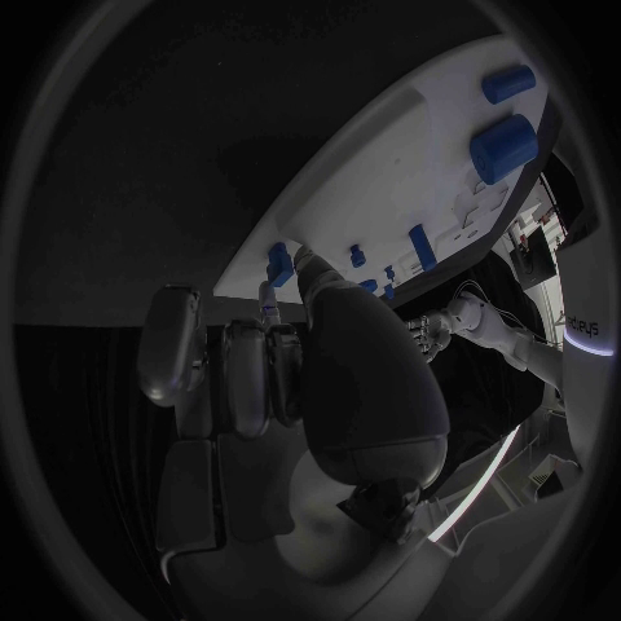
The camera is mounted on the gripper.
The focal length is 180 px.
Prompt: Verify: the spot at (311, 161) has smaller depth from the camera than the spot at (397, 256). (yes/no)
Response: yes

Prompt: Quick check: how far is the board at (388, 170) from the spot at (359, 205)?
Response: 0.028 meters

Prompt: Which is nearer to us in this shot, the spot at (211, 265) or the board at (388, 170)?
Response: the board at (388, 170)

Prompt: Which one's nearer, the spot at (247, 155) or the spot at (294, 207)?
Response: the spot at (247, 155)

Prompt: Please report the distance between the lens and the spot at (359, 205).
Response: 0.108 meters

